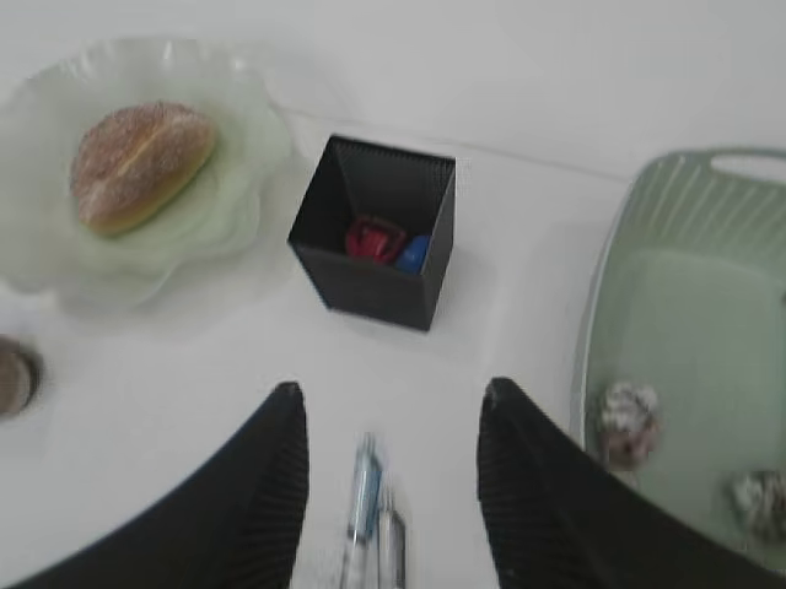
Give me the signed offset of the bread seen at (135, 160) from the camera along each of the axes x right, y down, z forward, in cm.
-17.0, -7.3, 39.8
